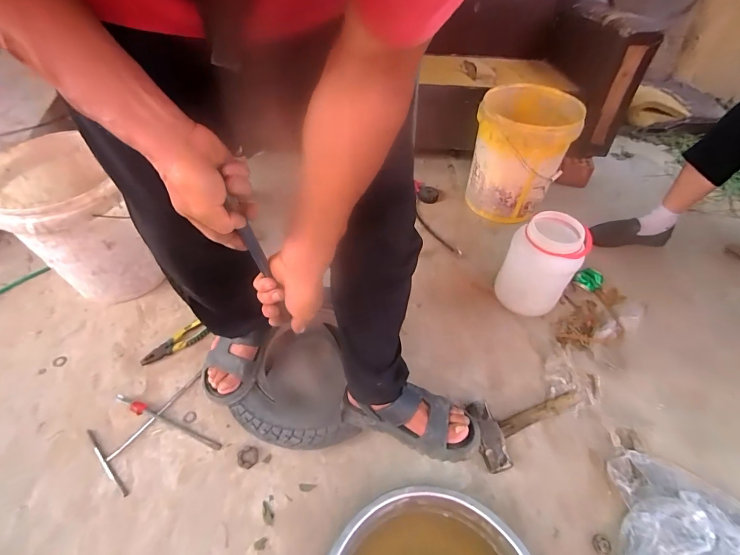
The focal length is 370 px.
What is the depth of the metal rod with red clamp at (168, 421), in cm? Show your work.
Edge pixels: (116, 396), (221, 449)
True span across the view: about 26.2 cm
Span in pixels = sqrt((221 - 116)^2 + (449 - 396)^2) = 118 px
Depth = focal length * true span / span in pixels = 370 * 26.2 / 118 = 82.2 cm
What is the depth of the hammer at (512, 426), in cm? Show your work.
Edge pixels: (480, 433), (580, 399)
True span across the view: about 23.9 cm
Span in pixels = sqrt((580 - 480)^2 + (433 - 399)^2) = 106 px
Depth = focal length * true span / span in pixels = 370 * 23.9 / 106 = 83.4 cm
